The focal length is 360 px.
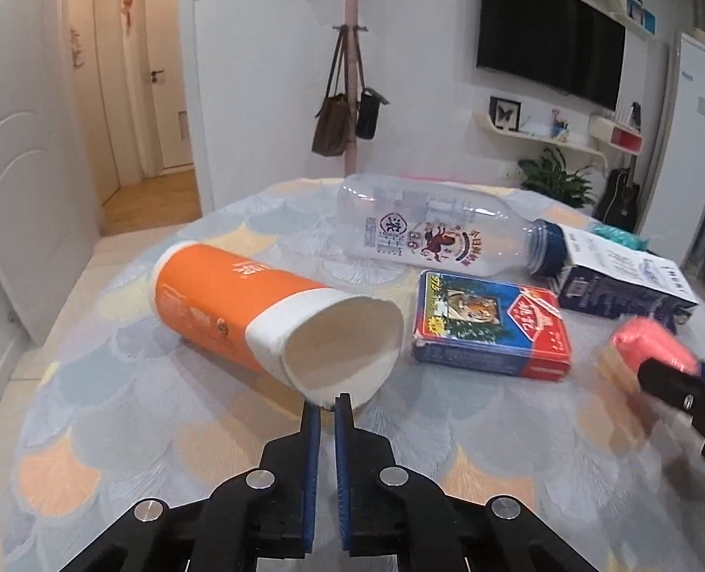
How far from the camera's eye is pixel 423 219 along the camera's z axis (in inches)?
8.74

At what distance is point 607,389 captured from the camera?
0.551 feet

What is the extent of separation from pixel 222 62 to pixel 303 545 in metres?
1.687

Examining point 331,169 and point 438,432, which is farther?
point 331,169

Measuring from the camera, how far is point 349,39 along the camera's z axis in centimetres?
113.4

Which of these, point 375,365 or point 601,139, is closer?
point 375,365

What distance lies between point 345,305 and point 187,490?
10.3 cm

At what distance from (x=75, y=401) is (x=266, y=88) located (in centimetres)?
156.4

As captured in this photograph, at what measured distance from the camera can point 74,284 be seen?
1.447 metres

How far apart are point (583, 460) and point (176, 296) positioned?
21.5 centimetres

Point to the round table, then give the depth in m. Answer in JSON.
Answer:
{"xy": [108, 418], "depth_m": 0.144}

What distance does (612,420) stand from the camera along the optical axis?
15.1 cm

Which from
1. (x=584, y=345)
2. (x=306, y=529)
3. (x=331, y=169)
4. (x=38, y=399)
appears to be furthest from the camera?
(x=331, y=169)

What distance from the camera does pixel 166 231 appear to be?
6.075 ft

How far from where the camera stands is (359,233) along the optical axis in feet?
0.757

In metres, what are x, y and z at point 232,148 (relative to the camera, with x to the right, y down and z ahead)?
(-0.544, -0.652, 1.512)

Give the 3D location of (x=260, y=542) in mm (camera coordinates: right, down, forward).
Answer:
(-18, 52, 57)

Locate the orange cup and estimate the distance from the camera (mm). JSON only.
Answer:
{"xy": [271, 319], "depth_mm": 124}

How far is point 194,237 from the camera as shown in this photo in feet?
0.923
